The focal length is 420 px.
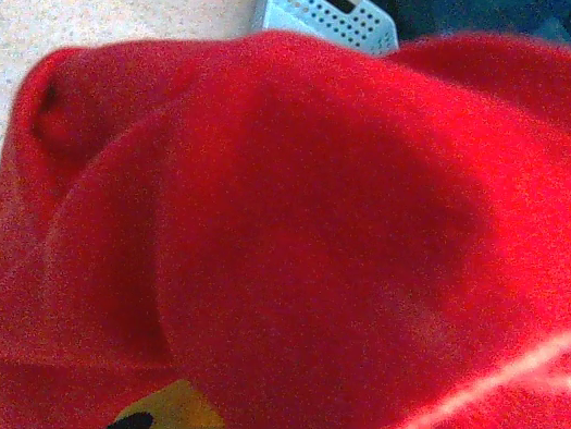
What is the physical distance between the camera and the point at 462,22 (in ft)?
2.006

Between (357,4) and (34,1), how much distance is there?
1.452 feet

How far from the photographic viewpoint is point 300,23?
66.0 cm

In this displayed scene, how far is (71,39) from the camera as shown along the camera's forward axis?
409mm

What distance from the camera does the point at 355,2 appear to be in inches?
25.37

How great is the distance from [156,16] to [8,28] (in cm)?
16.5

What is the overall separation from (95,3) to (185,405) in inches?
19.58

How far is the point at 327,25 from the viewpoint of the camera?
2.191 ft

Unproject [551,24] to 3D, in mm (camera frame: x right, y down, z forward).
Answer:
(343, -244, 542)

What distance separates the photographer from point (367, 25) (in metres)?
0.665

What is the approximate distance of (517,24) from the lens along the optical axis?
0.567 metres

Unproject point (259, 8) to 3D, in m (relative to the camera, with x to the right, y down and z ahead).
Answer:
(-0.034, -0.270, 0.551)

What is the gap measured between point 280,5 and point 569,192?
67.7cm

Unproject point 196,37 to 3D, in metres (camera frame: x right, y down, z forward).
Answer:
(-0.109, -0.216, 0.514)

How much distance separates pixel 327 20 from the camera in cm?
66.2

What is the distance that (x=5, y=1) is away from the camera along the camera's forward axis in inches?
15.28
